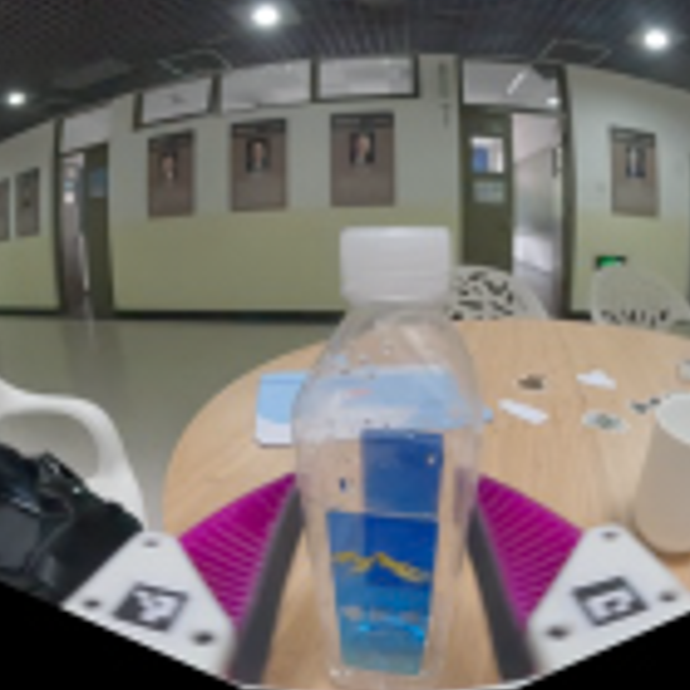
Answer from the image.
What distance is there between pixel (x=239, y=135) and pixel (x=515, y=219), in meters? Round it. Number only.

2.8

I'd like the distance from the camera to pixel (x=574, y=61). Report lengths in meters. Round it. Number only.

2.9

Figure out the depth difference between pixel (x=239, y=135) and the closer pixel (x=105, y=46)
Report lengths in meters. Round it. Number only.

1.5

